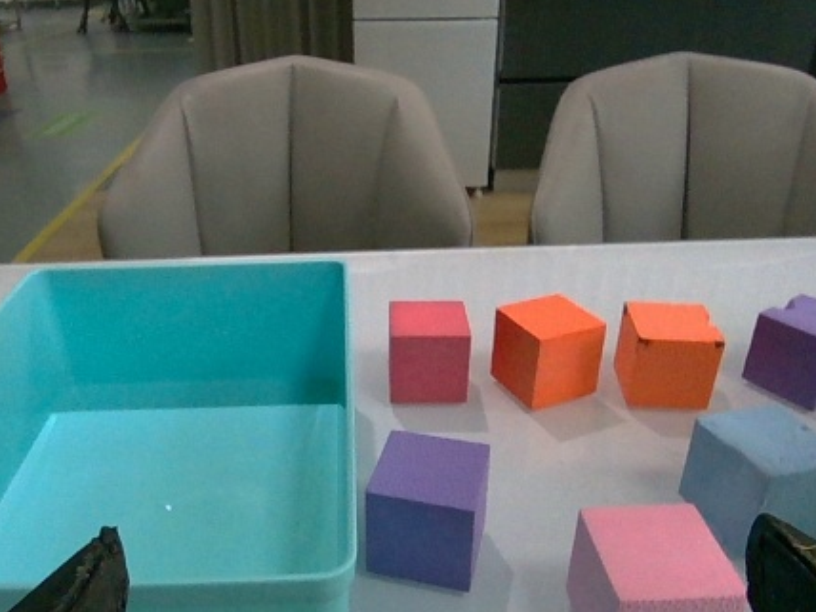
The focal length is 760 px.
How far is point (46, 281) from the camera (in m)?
0.563
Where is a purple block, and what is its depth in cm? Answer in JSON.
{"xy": [426, 496], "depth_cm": 39.2}
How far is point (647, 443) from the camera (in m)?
0.536
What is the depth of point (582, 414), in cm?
57.1
